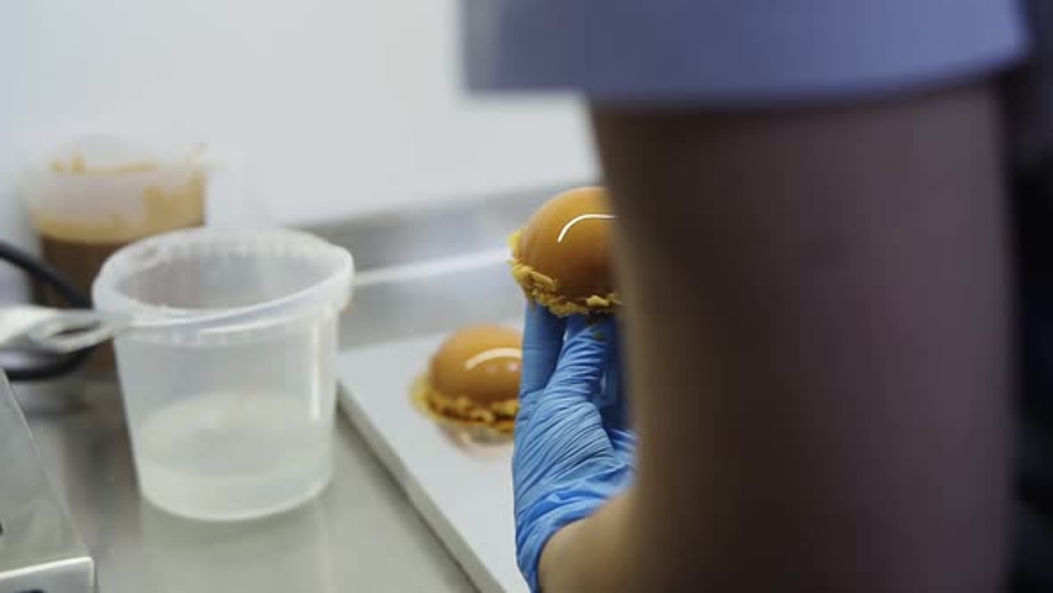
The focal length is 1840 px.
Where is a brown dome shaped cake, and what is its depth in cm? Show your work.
Pixel: (568, 254)
Edge pixels: (564, 315), (572, 190)
Size in the image = √((572 − 564)² + (315 − 190)²) = 125 px
Real size ≈ 5.4 cm
Depth = focal length × real size / size in the image = 1840 × 5.4 / 125 = 79.5 cm
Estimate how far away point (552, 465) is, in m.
0.728
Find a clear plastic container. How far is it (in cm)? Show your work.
Pixel: (229, 365)
Edge pixels: (218, 229), (232, 518)
Size in the image = √((232 − 218)² + (518 − 229)²) = 289 px
Real size ≈ 14.4 cm
Depth = focal length × real size / size in the image = 1840 × 14.4 / 289 = 91.7 cm
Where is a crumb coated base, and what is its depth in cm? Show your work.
Pixel: (550, 292)
Edge pixels: (509, 263), (613, 313)
Size in the image = √((613 − 509)² + (313 − 263)²) = 115 px
Real size ≈ 4.9 cm
Depth = focal length × real size / size in the image = 1840 × 4.9 / 115 = 78.4 cm
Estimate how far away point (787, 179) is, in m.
0.501
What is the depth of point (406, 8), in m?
1.109
